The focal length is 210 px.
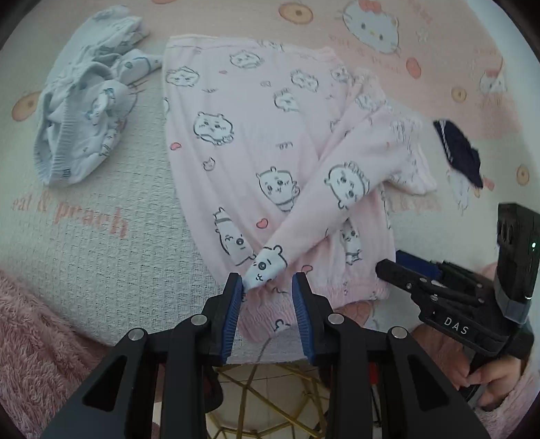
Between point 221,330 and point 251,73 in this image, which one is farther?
point 251,73

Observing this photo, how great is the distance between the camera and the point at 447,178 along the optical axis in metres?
0.283

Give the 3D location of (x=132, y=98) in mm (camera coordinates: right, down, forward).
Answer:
(-149, -133, 169)

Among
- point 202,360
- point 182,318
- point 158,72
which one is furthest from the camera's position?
point 158,72

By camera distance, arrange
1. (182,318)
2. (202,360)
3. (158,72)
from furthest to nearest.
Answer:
1. (158,72)
2. (182,318)
3. (202,360)

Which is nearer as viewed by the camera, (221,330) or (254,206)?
(221,330)

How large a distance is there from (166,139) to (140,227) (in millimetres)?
83

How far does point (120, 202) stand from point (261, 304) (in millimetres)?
142

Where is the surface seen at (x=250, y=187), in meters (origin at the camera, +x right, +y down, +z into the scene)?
(-0.016, -0.027, 0.176)

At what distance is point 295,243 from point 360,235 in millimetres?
75

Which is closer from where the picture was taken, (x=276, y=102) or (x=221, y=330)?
(x=221, y=330)

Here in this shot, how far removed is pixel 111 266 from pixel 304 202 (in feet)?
0.527

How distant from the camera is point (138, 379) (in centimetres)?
4.2

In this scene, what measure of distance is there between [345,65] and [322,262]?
33.2 cm

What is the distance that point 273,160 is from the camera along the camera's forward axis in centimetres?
18.9

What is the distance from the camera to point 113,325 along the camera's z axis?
11.8 centimetres

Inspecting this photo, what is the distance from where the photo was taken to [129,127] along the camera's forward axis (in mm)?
164

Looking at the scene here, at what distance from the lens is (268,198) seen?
0.177 metres

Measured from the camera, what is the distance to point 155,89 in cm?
18.3

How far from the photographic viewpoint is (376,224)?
18.7 centimetres

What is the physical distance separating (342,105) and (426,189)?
0.166 meters

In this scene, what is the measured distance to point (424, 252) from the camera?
21.7 cm

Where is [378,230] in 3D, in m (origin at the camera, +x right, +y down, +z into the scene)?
(0.104, 0.010, 0.186)
